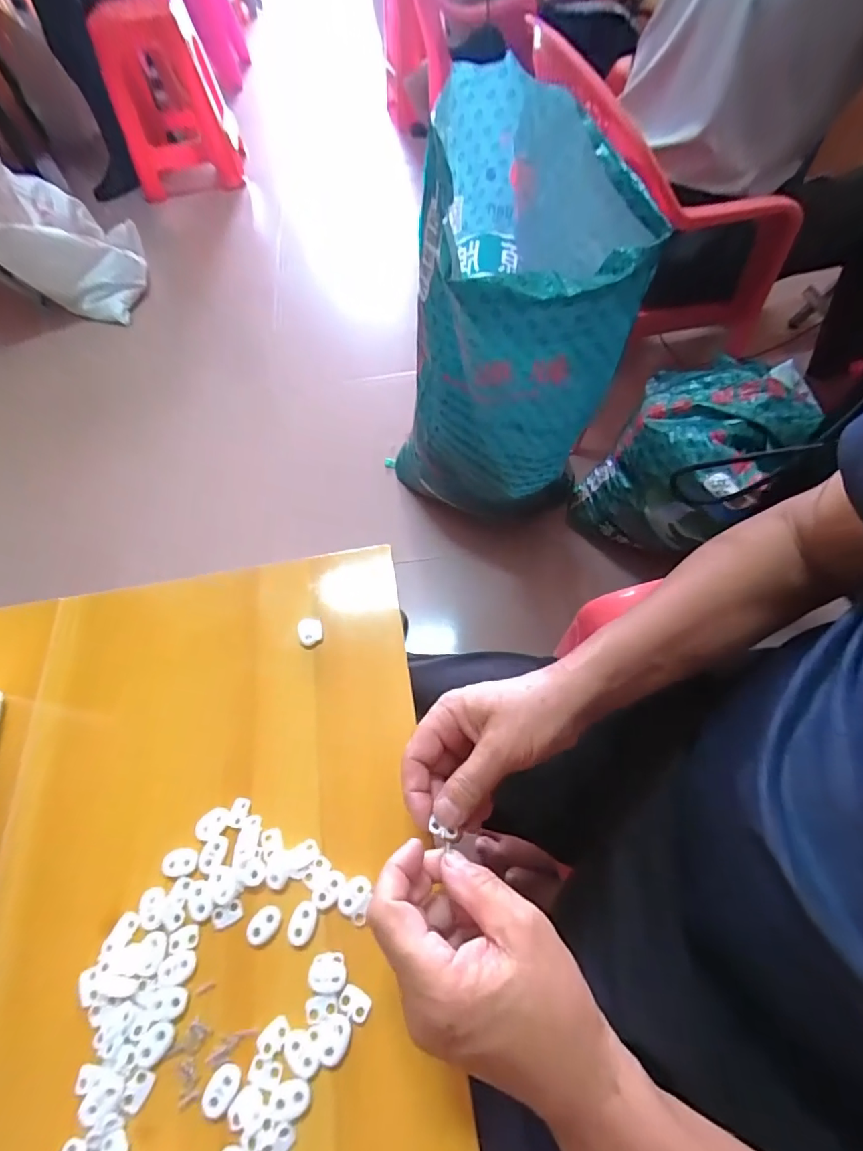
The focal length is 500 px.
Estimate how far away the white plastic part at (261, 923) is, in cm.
31.5
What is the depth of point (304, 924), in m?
0.312
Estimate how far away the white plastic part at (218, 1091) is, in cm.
27.8
